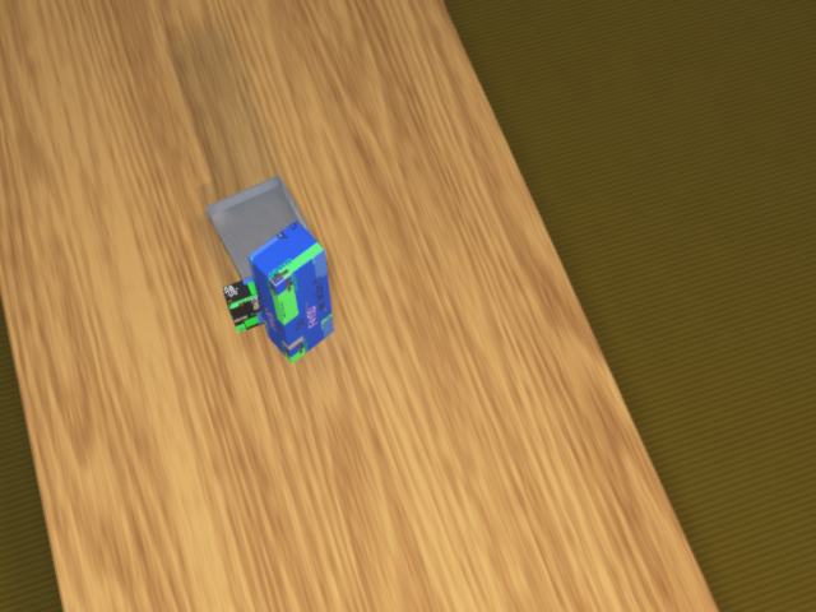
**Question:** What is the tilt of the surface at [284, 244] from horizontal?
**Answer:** 0 degrees

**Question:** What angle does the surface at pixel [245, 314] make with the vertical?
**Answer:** 0 degrees

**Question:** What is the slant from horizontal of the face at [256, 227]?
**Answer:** 0 degrees

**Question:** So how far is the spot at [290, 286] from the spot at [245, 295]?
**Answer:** 4.1 inches

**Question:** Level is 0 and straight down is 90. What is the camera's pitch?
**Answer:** 65 degrees

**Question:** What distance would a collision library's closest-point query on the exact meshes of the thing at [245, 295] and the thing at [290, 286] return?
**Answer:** 0.4 inches

